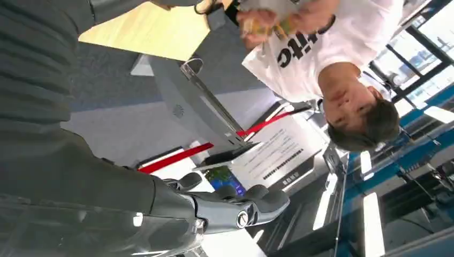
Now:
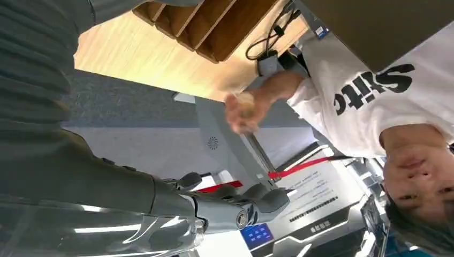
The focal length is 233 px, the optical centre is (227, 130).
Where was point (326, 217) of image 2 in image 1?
[295, 168]
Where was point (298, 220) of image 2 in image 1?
[271, 177]
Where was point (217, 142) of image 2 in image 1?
[182, 109]
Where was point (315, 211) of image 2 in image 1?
[285, 165]
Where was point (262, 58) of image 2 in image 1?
[210, 11]
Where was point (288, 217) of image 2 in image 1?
[262, 176]
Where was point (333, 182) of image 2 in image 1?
[297, 136]
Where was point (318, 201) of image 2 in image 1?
[286, 156]
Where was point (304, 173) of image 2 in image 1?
[270, 131]
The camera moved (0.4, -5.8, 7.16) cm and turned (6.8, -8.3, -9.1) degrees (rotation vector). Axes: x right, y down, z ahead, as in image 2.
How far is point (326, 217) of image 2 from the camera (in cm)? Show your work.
Match in image 1: (295, 168)
Lens distortion: small
With the camera's turn undone = (295, 168) rotated by (-6.8, 8.3, 9.1) degrees = (326, 214)
Shift in y = 214 − 217 = -3 px, too small to triangulate
Depth by eye ≈ 741.8 cm
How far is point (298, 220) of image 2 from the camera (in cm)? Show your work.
Match in image 1: (271, 177)
Lens distortion: small
With the camera's turn undone = (271, 177) rotated by (-6.8, 8.3, 9.1) degrees = (298, 219)
Shift in y = 219 − 220 = -1 px, too small to triangulate
Depth by eye ≈ 784.1 cm
